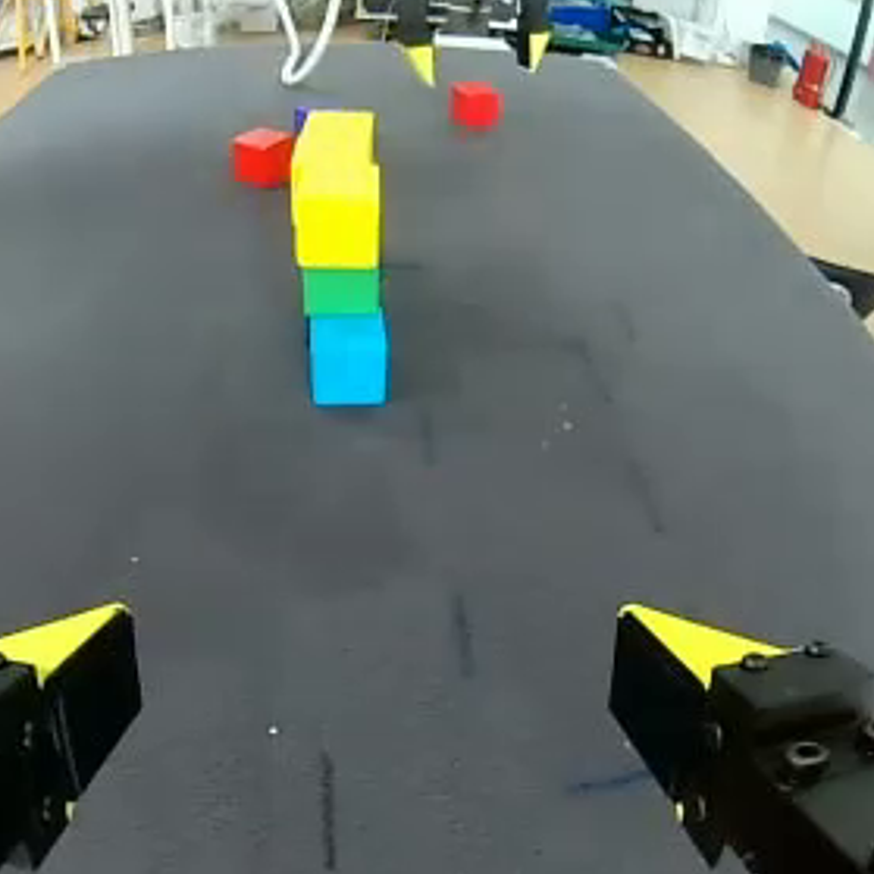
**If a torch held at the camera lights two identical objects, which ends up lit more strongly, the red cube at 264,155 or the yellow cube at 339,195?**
The yellow cube

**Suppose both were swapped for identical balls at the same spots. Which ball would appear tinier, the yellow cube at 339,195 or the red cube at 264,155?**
The red cube

